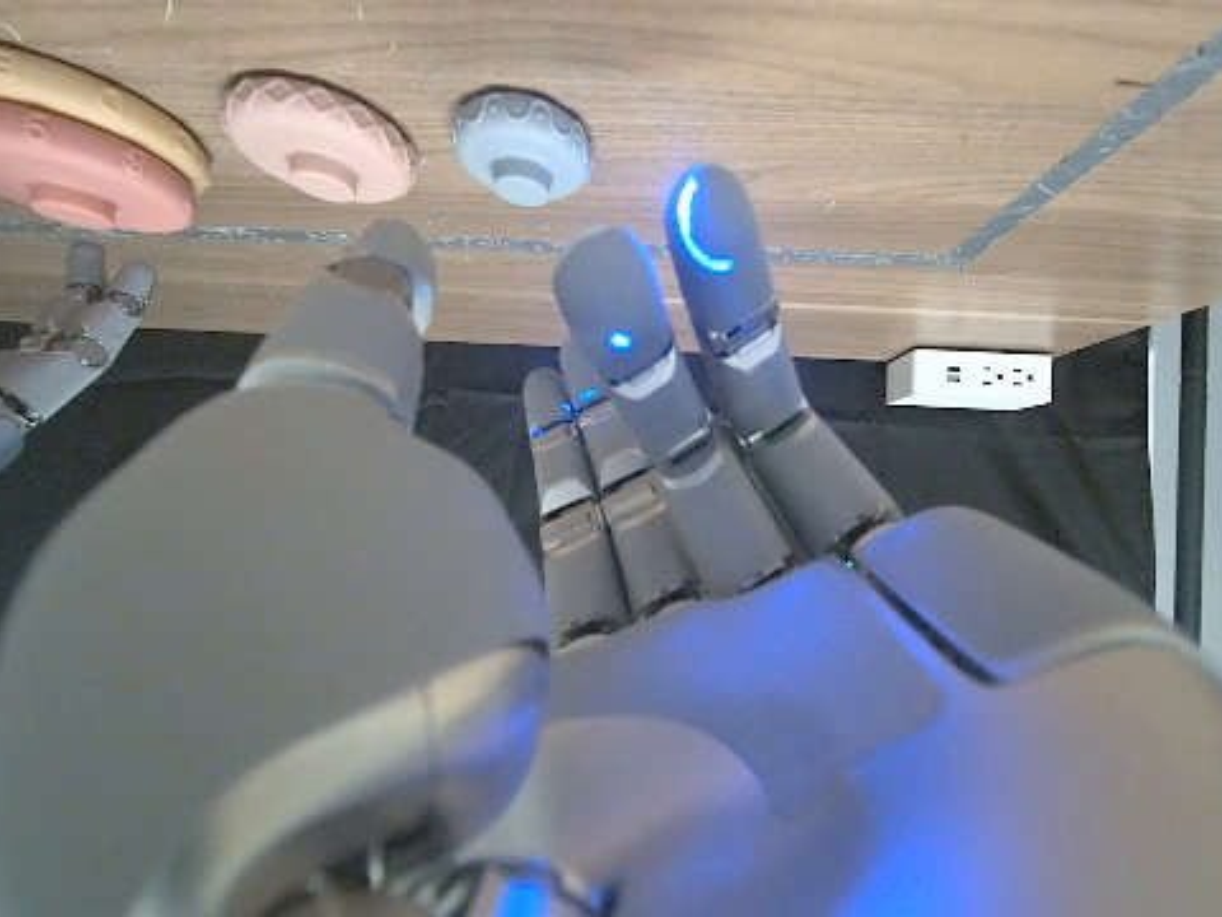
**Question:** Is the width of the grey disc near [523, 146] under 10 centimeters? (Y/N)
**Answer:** Y

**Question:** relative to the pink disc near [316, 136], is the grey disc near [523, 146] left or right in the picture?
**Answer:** right

